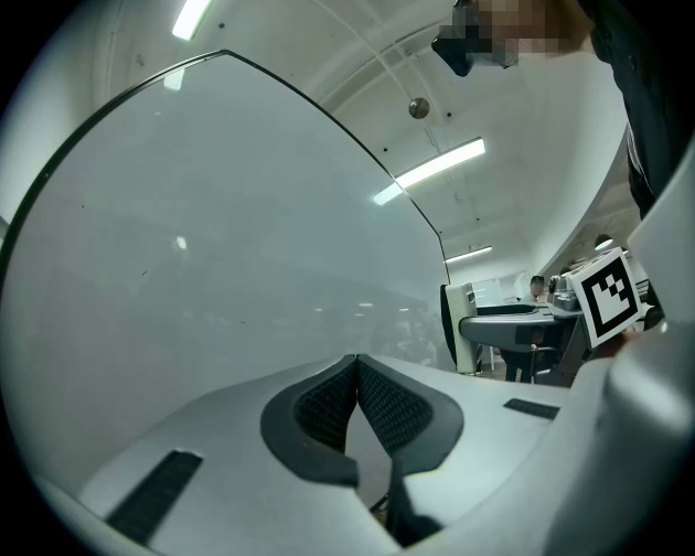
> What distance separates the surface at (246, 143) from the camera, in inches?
Around 7.0 in.
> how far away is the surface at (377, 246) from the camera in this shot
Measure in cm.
It's roughly 36.2 cm from the lens.
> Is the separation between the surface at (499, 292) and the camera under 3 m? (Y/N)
N
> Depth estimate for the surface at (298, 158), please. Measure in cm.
Its depth is about 24.7 cm.
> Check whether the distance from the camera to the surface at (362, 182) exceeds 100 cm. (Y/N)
N
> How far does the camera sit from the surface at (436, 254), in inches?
About 31.4 in from the camera.
